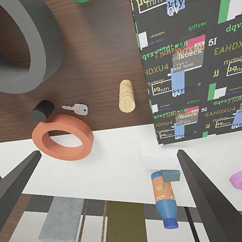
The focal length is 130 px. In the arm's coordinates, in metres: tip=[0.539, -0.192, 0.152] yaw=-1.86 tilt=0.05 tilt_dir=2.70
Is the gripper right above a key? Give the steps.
Key: at (78, 108)
Spot straight below the gripper: (115, 83)
Gap right in the picture ≈ -0.066 m
Gap up in the picture ≈ -0.042 m
Picture right, in the arm's axes = (cos(yaw), sin(yaw)) = (cos(-1.86), sin(-1.86)) = (-0.285, -0.958)
Picture up, in the arm's axes = (-sin(yaw), cos(yaw)) = (0.958, -0.285)
Move = gap right · picture right + gap up · picture up = -0.066 · (-0.285, -0.958) + (-0.042) · (0.958, -0.285) = (-0.021, 0.075) m
Target = tip + move = (0.539, -0.192) + (-0.021, 0.075) = (0.518, -0.117) m
Length of the move = √((-0.021)² + 0.075²) = 0.078 m
Lined up (within 0.02 m)? 0.078 ≥ 0.02, so no
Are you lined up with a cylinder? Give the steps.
Cylinder: at (126, 97)
Spot straight below the gripper: (115, 83)
Gap right in the picture ≈ 0.015 m
Gap up in the picture ≈ 0.006 m (as if seen from straight overhead; perspective puts the point's pixel below the landing spot)
Picture right, in the arm's axes = (cos(yaw), sin(yaw)) = (cos(-1.86), sin(-1.86)) = (-0.285, -0.958)
Picture up, in the arm's axes = (-sin(yaw), cos(yaw)) = (0.958, -0.285)
Move = gap right · picture right + gap up · picture up = 0.015 · (-0.285, -0.958) + 0.006 · (0.958, -0.285) = (0.001, -0.016) m
Target = tip + move = (0.539, -0.192) + (0.001, -0.016) = (0.540, -0.208) m
Length of the move = √(0.001² + (-0.016)²) = 0.016 m
Lined up (within 0.02 m)? 0.016 < 0.02, so yes
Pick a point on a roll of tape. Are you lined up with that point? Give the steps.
Roll of tape: at (39, 43)
Spot straight below the gripper: (115, 83)
Gap right in the picture ≈ -0.066 m
Gap up in the picture ≈ 0.058 m
Picture right, in the arm's axes = (cos(yaw), sin(yaw)) = (cos(-1.86), sin(-1.86)) = (-0.285, -0.958)
Picture up, in the arm's axes = (-sin(yaw), cos(yaw)) = (0.958, -0.285)
Move = gap right · picture right + gap up · picture up = -0.066 · (-0.285, -0.958) + 0.058 · (0.958, -0.285) = (0.074, 0.047) m
Target = tip + move = (0.539, -0.192) + (0.074, 0.047) = (0.613, -0.145) m
Length of the move = √(0.074² + 0.047²) = 0.088 m
Lined up (within 0.02 m)? 0.088 ≥ 0.02, so no
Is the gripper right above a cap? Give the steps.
Cap: at (42, 111)
Spot straight below the gripper: (115, 83)
Gap right in the picture ≈ -0.110 m
Gap up in the picture ≈ -0.031 m
Picture right, in the arm's axes = (cos(yaw), sin(yaw)) = (cos(-1.86), sin(-1.86)) = (-0.285, -0.958)
Picture up, in the arm's axes = (-sin(yaw), cos(yaw)) = (0.958, -0.285)
Move = gap right · picture right + gap up · picture up = -0.110 · (-0.285, -0.958) + (-0.031) · (0.958, -0.285) = (0.002, 0.114) m
Target = tip + move = (0.539, -0.192) + (0.002, 0.114) = (0.541, -0.078) m
Length of the move = √(0.002² + 0.114²) = 0.114 m
Lined up (within 0.02 m)? 0.114 ≥ 0.02, so no
